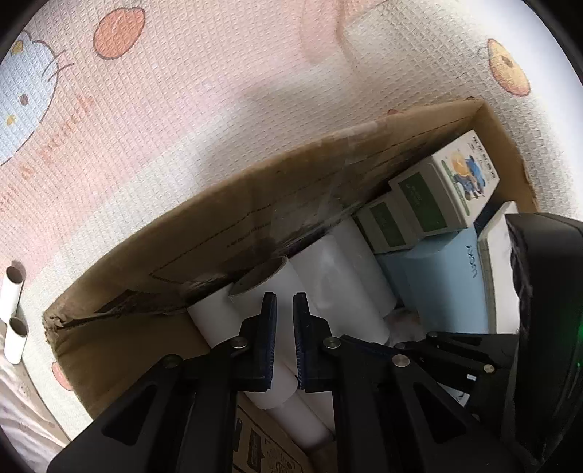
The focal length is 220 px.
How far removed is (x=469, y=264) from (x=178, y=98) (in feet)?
1.116

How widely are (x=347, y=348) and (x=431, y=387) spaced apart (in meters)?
0.036

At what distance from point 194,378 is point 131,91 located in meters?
0.296

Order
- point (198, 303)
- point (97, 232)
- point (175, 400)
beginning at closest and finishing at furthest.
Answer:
point (175, 400) < point (198, 303) < point (97, 232)

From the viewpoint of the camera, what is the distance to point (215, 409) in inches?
1.87

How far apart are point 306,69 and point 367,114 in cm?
10.8

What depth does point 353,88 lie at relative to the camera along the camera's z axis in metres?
0.236

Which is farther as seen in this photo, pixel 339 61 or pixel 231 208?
pixel 339 61

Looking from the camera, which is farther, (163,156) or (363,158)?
(163,156)

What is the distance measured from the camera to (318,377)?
0.066m

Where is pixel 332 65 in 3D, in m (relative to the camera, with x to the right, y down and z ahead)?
(0.060, -0.241, 0.229)

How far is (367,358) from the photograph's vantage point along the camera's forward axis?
2.80 inches

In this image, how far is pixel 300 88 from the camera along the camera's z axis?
9.91 inches

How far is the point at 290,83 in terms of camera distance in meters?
0.249

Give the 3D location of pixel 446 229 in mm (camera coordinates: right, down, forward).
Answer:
(101, -9, 117)

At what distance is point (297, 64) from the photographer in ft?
0.781

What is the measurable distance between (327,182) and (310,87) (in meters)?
0.248

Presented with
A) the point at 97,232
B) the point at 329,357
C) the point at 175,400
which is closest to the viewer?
the point at 175,400

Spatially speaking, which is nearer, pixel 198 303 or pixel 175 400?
pixel 175 400

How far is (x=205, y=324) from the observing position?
147 millimetres

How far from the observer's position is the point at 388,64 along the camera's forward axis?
0.166 meters

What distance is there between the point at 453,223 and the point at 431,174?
0.109ft

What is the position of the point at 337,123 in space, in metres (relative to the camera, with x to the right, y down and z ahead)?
(0.065, -0.158, 0.263)
